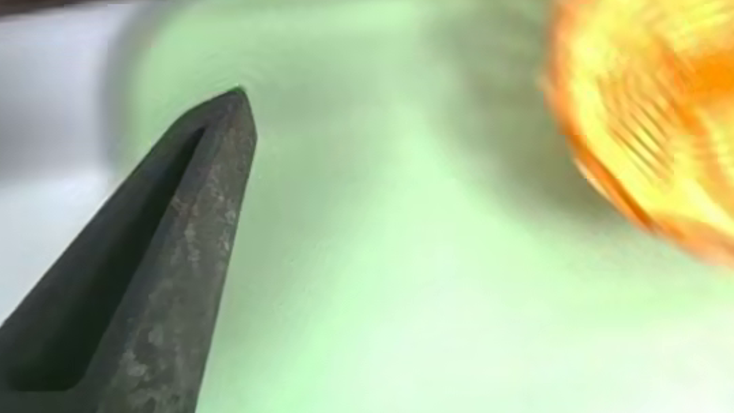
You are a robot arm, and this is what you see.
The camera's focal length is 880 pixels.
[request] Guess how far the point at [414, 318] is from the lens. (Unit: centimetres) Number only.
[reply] 24.8
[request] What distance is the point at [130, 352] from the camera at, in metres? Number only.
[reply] 0.084
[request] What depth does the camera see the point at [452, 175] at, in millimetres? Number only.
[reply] 257
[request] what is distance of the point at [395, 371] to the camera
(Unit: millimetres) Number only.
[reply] 245
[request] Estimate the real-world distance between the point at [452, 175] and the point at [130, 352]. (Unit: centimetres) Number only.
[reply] 18.0
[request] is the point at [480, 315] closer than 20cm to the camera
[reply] no
